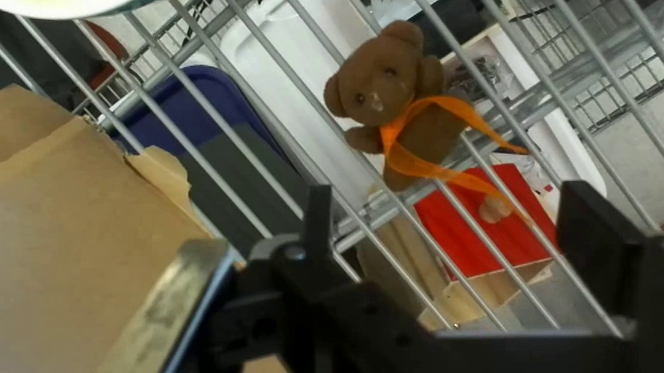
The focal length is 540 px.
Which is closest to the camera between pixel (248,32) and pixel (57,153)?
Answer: pixel (57,153)
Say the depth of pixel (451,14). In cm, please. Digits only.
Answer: 53.1
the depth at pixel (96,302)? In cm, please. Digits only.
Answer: 21.3
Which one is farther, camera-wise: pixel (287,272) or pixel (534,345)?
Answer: pixel (287,272)
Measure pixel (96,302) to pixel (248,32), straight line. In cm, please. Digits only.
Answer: 47.5
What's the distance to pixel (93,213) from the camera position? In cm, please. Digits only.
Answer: 23.1
